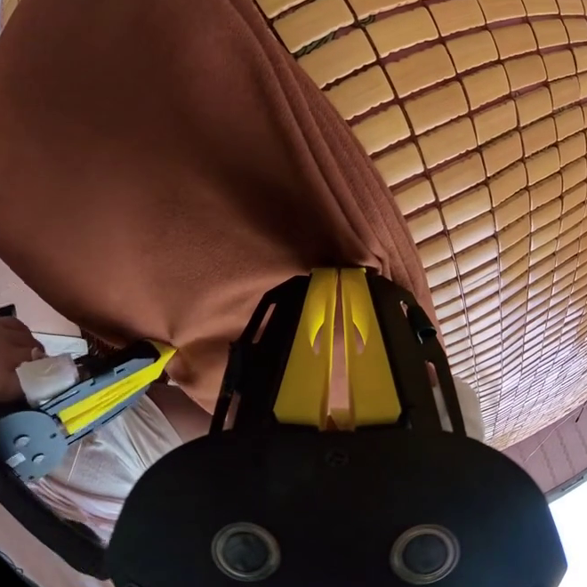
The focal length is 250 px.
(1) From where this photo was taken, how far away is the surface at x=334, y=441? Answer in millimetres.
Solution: Approx. 51 mm.
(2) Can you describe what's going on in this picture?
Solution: Two black grippers with yellow jaws are at the edge of a brown cloth, next to a mat of tan tiles.
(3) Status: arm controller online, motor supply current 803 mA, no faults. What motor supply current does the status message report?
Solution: The motor supply current is reported as 803 mA.
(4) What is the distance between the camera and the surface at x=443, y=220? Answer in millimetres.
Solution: Approx. 158 mm.
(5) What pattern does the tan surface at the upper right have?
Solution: A grid of small rectangular tiles
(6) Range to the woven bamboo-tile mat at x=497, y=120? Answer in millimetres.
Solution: Approx. 104 mm.
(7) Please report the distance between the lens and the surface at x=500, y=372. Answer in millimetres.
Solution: Approx. 305 mm.
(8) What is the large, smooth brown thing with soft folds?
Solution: A piece of cloth
